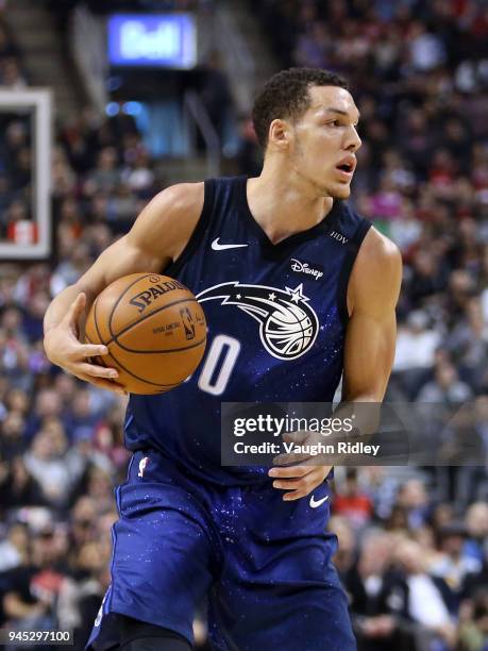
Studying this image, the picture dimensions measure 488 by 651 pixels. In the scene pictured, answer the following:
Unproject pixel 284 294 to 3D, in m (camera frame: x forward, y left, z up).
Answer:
(7.39, -0.13, 0.10)

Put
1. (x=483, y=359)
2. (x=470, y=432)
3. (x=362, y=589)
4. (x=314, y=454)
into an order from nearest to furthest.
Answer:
(x=314, y=454) < (x=470, y=432) < (x=362, y=589) < (x=483, y=359)

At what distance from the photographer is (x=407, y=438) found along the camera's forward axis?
8.04m

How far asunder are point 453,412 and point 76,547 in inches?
140

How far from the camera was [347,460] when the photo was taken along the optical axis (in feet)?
23.8

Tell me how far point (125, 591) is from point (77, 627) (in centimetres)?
582

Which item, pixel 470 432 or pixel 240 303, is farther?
pixel 470 432

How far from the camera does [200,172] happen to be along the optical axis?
1168 inches

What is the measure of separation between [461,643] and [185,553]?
8.44 meters

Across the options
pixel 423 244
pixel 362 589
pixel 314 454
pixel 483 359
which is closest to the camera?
pixel 314 454

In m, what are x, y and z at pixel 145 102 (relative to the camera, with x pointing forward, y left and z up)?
(32.79, 1.44, 3.24)

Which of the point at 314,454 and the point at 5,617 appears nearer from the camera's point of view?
the point at 314,454

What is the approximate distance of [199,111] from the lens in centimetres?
3100

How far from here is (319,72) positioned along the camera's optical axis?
7.62 m

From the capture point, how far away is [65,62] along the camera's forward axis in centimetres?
3184

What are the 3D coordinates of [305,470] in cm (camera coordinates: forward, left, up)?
(691, -19, -44)

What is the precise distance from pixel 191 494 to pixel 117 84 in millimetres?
26144

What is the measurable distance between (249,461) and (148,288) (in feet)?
2.21

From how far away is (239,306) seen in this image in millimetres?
7372

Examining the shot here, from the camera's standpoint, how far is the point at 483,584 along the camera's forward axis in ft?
51.7

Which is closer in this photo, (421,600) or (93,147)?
(421,600)

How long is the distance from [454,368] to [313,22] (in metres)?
13.2

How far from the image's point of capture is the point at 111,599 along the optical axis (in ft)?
22.2
